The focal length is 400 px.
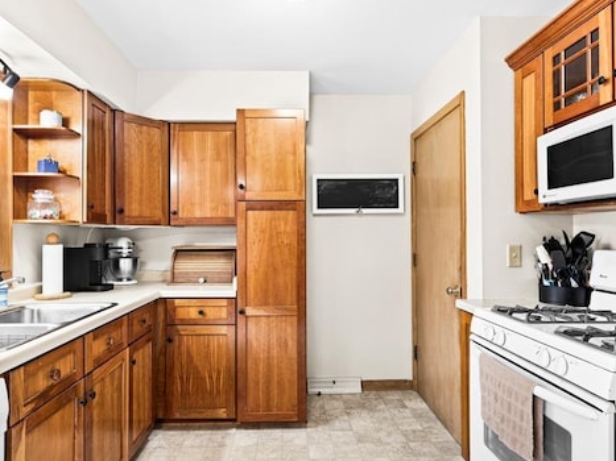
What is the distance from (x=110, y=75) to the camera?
2.51 m

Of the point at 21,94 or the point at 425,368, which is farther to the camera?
the point at 425,368

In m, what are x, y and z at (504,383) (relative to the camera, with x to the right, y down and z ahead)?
(0.75, 0.59, 1.57)

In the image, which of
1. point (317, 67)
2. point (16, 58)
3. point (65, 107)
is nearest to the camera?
point (16, 58)

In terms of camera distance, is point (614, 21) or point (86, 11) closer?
point (614, 21)

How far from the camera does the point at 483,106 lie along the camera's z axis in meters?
2.21

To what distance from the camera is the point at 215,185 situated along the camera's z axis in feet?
9.64

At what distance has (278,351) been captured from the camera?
8.70ft

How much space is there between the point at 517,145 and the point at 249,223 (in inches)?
64.1

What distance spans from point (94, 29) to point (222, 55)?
78 centimetres

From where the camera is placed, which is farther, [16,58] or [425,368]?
[425,368]

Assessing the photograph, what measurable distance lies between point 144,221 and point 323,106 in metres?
1.74

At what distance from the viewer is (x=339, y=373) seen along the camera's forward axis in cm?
336

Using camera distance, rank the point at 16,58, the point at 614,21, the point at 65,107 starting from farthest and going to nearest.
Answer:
the point at 65,107 > the point at 16,58 > the point at 614,21

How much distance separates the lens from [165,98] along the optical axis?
2925mm

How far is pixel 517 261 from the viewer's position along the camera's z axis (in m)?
2.19

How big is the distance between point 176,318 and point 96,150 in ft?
3.87

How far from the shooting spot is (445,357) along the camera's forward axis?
271cm

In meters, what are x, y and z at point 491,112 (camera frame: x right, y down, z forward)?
(0.99, -0.64, 2.21)

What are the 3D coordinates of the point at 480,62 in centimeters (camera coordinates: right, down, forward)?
(94, -91, 223)

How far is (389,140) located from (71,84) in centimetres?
235

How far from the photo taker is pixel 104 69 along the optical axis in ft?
7.99

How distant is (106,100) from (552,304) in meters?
2.83
